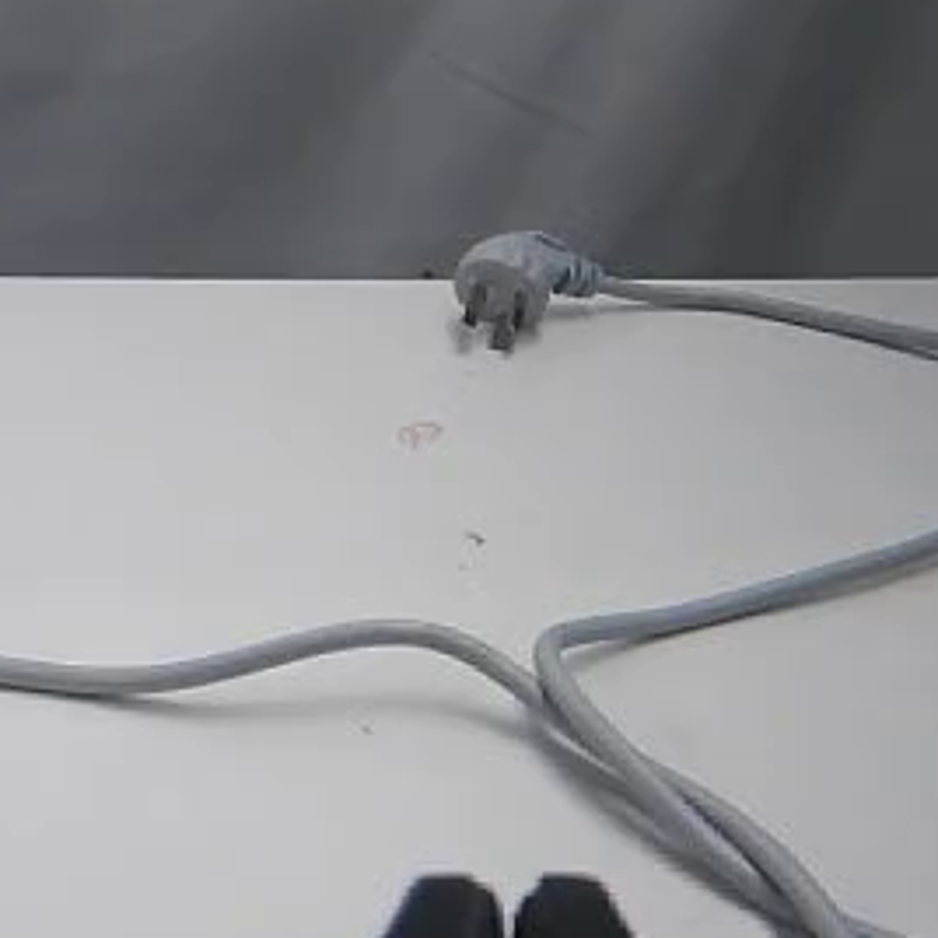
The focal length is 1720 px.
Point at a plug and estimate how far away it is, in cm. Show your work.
Location: (505, 278)
Opposite edges: (462, 319), (564, 245)
Span in the image = √((564 - 462)² + (319 - 245)²) = 126 px
Physical span ≈ 4.7 cm
Distance = focal length · physical span / span in the image = 1720 · 4.7 / 126 = 64.2 cm
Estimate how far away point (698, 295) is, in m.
0.67
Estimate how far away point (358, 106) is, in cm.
93.3
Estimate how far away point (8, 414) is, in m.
0.57
